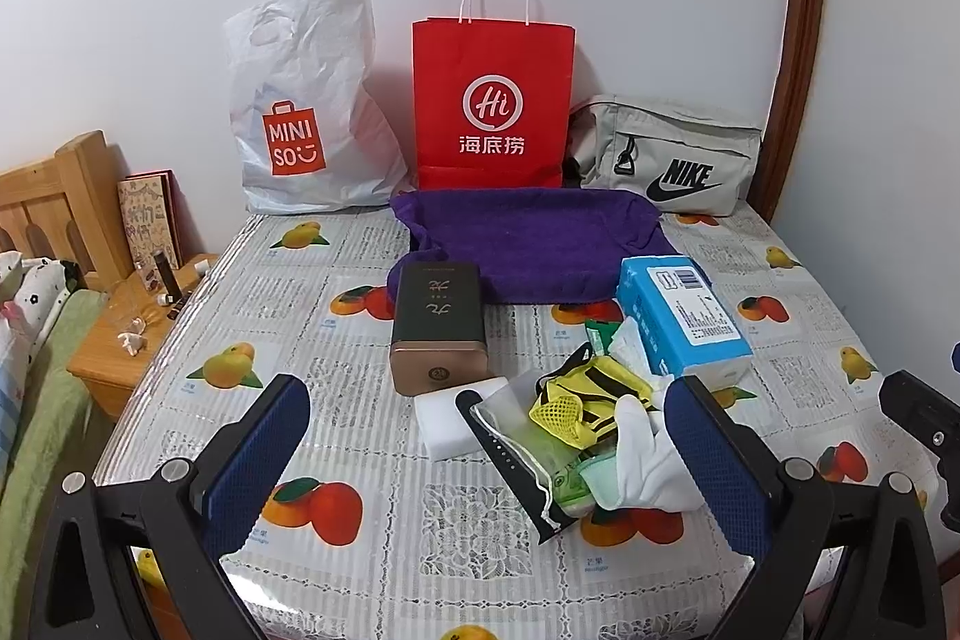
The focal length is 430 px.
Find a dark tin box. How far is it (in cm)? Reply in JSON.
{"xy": [437, 323], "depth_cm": 35.6}
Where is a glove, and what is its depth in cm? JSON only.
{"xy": [648, 461], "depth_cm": 26.0}
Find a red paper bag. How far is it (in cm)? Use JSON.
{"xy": [492, 102], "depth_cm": 58.3}
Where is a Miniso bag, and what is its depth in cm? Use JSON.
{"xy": [302, 109], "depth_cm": 48.6}
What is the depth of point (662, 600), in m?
0.209
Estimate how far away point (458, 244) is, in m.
0.559
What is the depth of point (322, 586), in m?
0.212
